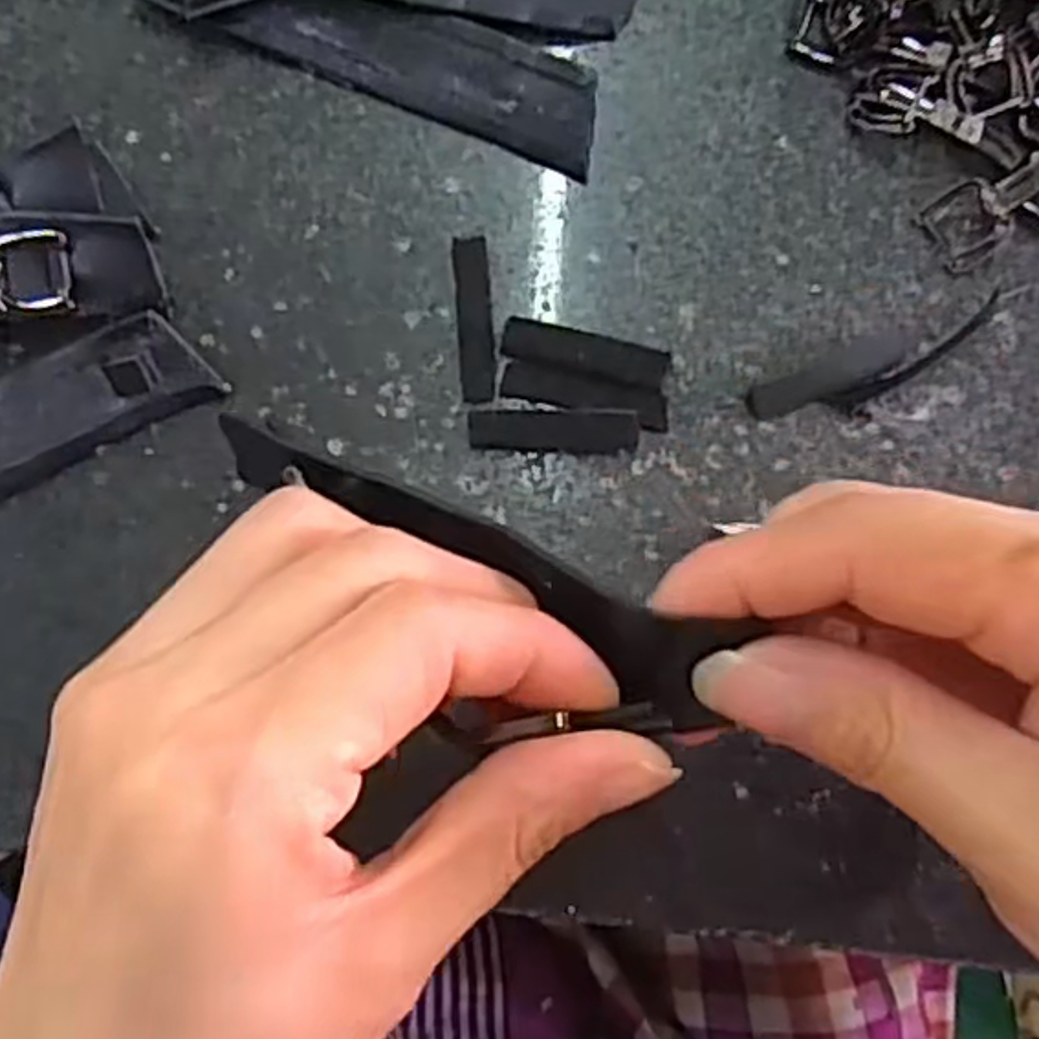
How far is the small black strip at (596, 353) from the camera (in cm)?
26.1
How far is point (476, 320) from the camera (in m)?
0.260
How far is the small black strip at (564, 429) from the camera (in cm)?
26.0
